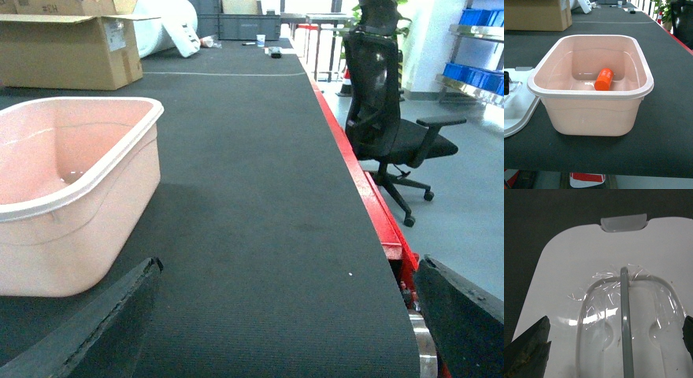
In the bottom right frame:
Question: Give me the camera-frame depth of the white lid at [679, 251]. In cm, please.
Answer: 16.2 centimeters.

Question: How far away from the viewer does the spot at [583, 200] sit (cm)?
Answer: 30.9 centimeters.

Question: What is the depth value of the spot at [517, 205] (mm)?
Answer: 340 millimeters.

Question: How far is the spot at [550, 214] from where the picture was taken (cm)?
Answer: 30.2 centimeters.

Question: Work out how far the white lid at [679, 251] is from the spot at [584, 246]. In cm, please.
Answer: 10.3 centimeters.

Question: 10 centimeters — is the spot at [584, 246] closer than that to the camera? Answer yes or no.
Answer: No.

